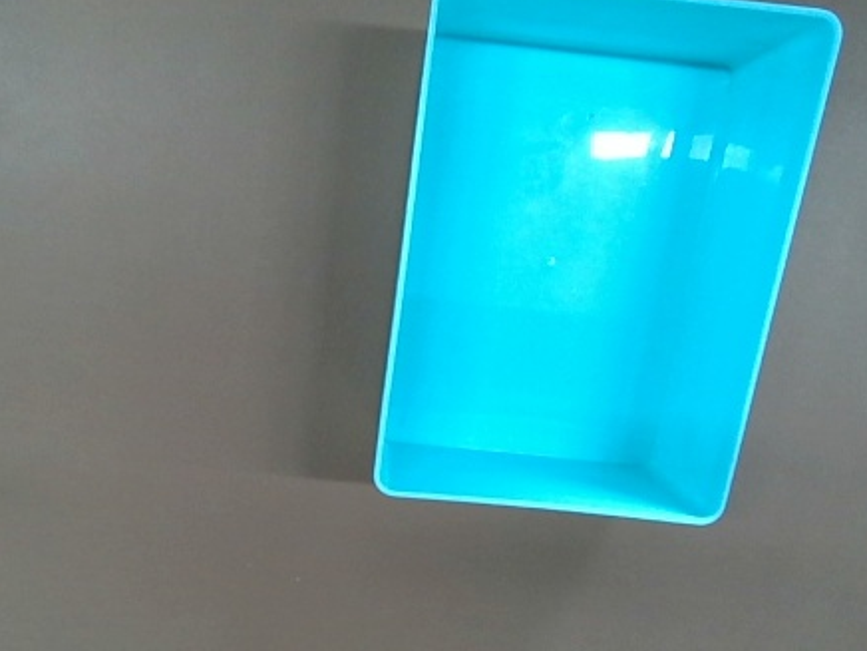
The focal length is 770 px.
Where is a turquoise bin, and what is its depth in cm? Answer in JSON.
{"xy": [615, 144], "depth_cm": 55.6}
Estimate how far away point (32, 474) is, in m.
0.622
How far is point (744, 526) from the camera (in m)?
0.630
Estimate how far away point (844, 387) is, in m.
0.601
